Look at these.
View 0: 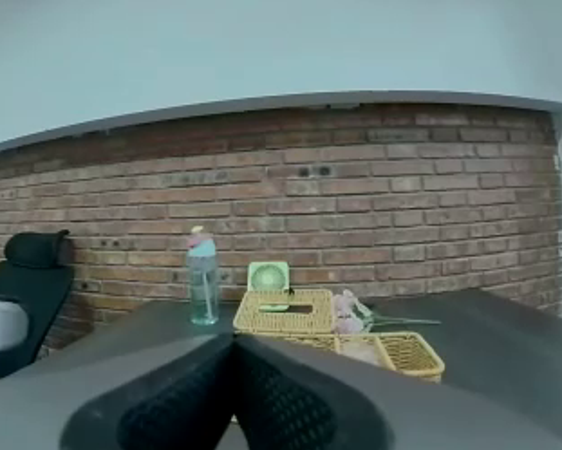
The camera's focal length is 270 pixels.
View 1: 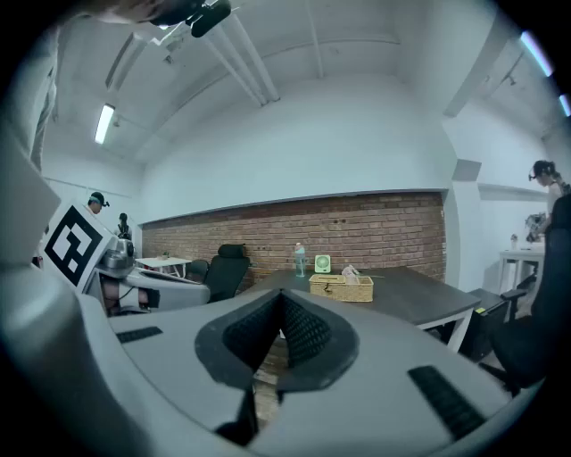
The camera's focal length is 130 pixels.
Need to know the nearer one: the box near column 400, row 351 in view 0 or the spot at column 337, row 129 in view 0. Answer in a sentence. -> Of the two, the box near column 400, row 351 in view 0 and the spot at column 337, row 129 in view 0, the one nearest the camera is the box near column 400, row 351 in view 0.
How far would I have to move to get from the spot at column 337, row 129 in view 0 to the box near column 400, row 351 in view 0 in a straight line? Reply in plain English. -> Straight-line distance, the spot at column 337, row 129 in view 0 to the box near column 400, row 351 in view 0: 74.7 centimetres.
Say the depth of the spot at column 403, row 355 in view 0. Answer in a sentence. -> The camera sees the spot at column 403, row 355 in view 0 at a depth of 40.9 centimetres.
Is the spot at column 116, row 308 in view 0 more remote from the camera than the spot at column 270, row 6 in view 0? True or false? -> True
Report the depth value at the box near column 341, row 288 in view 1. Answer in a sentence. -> Along the camera's viewing axis, the box near column 341, row 288 in view 1 is 57.4 centimetres out.
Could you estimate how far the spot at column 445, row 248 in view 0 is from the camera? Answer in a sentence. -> The depth of the spot at column 445, row 248 in view 0 is 92.9 centimetres.
